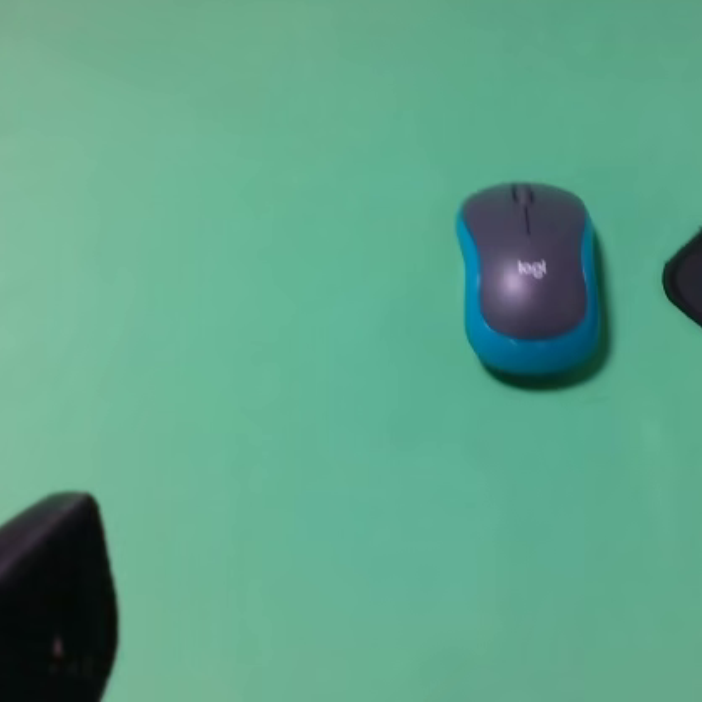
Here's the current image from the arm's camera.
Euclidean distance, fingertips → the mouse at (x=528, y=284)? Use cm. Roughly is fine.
28 cm
